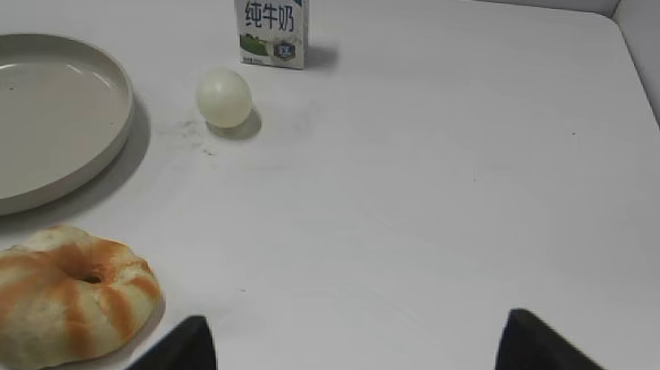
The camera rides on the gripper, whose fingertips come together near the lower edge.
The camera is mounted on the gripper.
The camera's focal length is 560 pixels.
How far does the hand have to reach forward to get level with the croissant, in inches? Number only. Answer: 7.7
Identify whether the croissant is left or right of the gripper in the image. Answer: left
